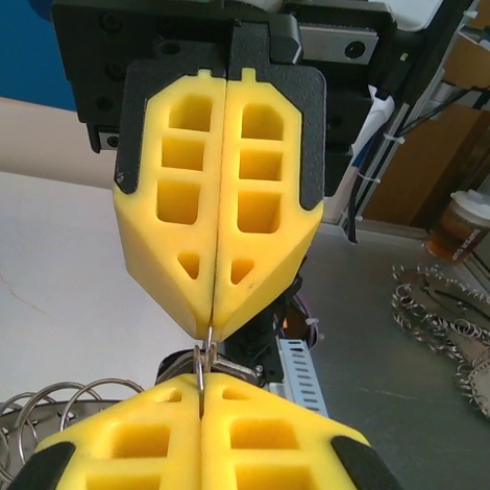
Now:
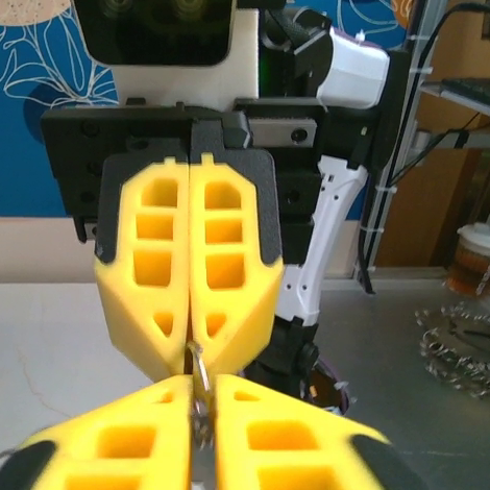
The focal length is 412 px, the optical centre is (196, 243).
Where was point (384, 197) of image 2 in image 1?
[389, 146]
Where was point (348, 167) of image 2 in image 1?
[377, 95]
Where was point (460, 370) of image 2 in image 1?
[424, 325]
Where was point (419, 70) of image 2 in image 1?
[465, 10]
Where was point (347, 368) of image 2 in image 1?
[320, 307]
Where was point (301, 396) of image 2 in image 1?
[274, 325]
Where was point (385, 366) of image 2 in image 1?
[355, 311]
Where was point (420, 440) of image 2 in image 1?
[377, 381]
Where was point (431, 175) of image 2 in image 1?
[435, 136]
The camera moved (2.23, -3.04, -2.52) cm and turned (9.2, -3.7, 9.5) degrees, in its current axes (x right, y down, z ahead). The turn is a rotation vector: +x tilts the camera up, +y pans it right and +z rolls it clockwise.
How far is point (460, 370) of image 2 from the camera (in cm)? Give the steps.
Same point in image 1: (424, 325)
Lens distortion: small
Without the rotation = (424, 325) rotated by (-9.2, 3.7, -9.5) degrees = (487, 356)
Shift in x = 487 - 460 = 27 px
Pixels from centre = 487 - 196 = 291 px
Depth = (focal length * move right - pixels from centre * move ahead) / shift = (412 * 2.23 - 291 * (-2.52)) / 27 = (918.76 - (-733.32)) / 27 = 1652.08 / 27 = 61.2 cm
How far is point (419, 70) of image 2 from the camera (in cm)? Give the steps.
Same point in image 1: (465, 10)
Lens distortion: small
Without the rotation = (465, 10) rotated by (-9.2, 3.7, -9.5) degrees = (444, 43)
Shift in y = 43 - 70 = -27 px
Pixels from centre = 43 - 243 = -200 px
Depth = (focal length * move down - pixels from centre * move ahead) / shift = (412 * (-3.04) - (-200) * (-2.52)) / (-27) = (-1252.48 - 504) / (-27) = -1756.48 / (-27) = 65.1 cm
